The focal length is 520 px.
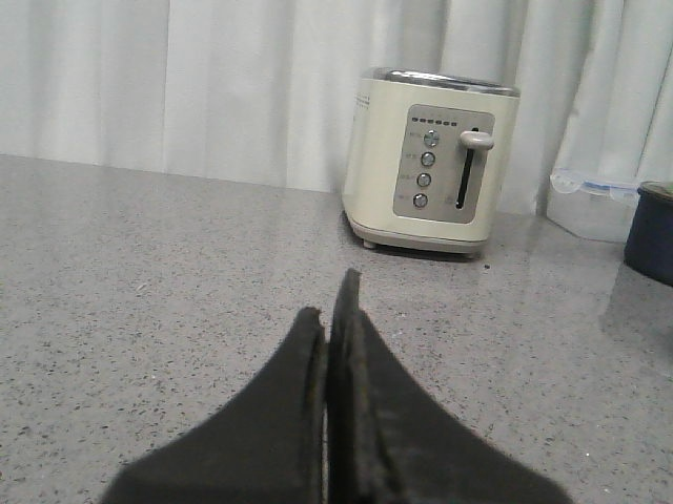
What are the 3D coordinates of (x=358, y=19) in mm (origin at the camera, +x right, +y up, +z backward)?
(29, 293, -723)

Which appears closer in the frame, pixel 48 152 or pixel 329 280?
pixel 329 280

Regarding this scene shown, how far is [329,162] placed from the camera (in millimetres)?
767

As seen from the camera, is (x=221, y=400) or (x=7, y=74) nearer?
(x=221, y=400)

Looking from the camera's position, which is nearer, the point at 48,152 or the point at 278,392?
the point at 278,392

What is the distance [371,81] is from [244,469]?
482 mm

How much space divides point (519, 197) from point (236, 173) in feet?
1.406

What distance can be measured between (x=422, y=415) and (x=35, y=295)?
0.363 meters

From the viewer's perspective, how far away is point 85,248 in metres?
0.454

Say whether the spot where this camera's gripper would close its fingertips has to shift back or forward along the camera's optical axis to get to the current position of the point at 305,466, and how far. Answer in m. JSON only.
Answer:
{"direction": "back", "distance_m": 0.060}

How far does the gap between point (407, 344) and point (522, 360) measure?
7.8 centimetres

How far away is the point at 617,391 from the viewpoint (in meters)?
0.332

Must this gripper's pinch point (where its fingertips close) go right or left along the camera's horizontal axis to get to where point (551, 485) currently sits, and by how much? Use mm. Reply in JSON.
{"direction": "right", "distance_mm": 23}

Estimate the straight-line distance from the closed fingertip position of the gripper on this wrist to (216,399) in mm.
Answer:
179

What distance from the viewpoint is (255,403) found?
7.2cm

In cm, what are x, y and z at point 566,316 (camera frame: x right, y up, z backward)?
(19.1, -7.2, -43.6)

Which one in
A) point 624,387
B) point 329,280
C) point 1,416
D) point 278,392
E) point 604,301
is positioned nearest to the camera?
point 278,392

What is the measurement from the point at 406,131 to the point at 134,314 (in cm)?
28.6

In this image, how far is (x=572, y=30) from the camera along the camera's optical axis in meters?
0.735

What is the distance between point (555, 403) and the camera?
310mm

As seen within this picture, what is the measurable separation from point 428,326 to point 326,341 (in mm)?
294

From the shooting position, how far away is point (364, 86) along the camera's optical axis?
0.554m

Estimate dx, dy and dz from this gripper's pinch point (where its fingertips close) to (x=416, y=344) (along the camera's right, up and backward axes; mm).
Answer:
(55, -46, -241)

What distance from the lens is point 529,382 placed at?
12.98 inches

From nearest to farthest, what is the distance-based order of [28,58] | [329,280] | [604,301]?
[329,280] < [604,301] < [28,58]

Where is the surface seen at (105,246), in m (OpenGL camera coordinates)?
(-0.206, -0.014, -0.464)

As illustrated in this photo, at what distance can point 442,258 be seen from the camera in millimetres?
542
